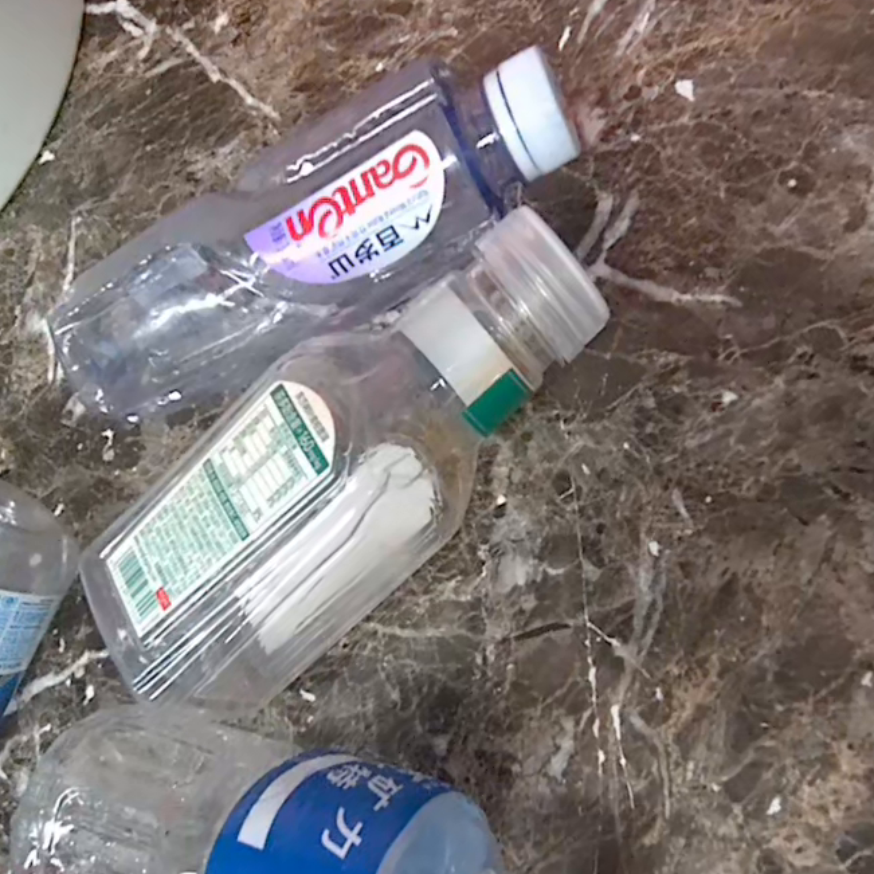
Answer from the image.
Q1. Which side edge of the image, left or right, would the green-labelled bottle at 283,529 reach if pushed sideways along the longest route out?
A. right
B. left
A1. A.

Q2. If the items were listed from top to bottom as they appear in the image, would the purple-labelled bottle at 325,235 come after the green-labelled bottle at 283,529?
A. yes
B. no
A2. B.

